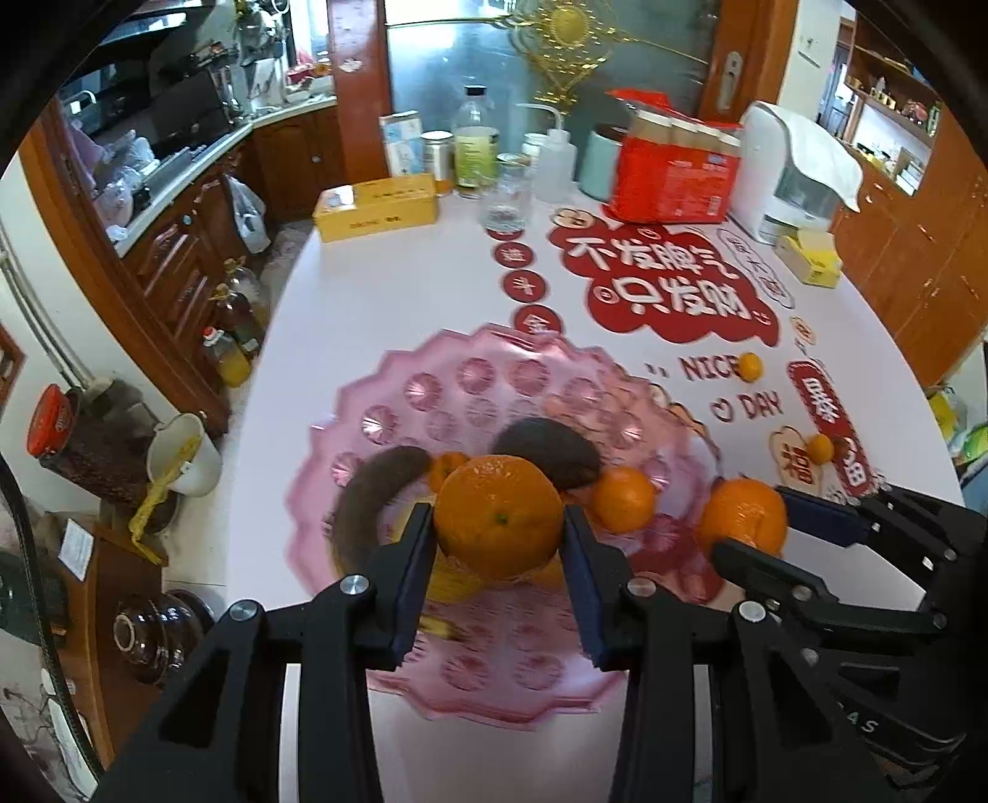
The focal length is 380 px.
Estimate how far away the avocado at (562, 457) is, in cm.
25.8
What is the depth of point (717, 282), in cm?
46.8
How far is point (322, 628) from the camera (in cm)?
6.1
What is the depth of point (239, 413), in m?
1.165
